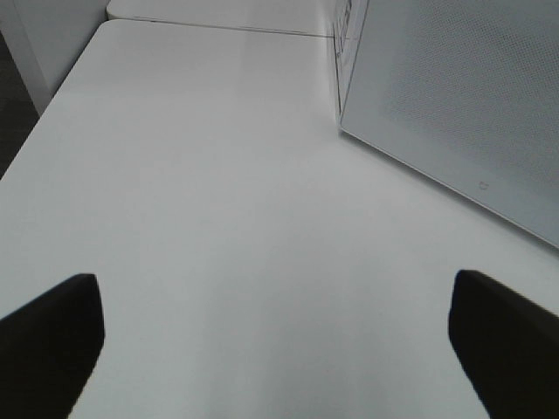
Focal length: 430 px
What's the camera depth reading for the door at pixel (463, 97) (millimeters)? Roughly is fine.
I'd say 387mm.
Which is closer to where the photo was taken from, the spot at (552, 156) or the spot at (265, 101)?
The spot at (552, 156) is nearer.
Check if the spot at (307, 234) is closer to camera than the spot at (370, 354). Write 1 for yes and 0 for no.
0
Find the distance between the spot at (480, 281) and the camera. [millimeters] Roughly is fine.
The depth is 110mm.
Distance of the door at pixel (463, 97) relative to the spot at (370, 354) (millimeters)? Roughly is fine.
That's roughly 238mm.
